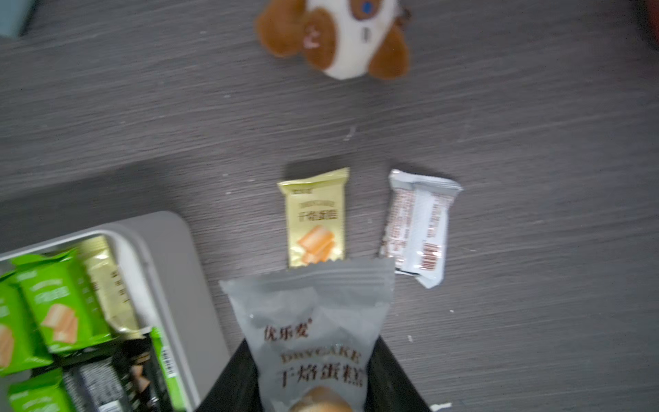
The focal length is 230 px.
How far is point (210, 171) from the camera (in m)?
0.193
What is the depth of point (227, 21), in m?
0.178
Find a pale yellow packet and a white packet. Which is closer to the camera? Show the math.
Pale yellow packet: pixel (314, 195), depth ≈ 17.9 cm
White packet: pixel (298, 331), depth ≈ 7.0 cm
Comparison: 7.0 < 17.9
Closer: white packet
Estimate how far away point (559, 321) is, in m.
0.200
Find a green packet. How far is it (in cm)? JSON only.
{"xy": [53, 282], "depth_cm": 17.1}
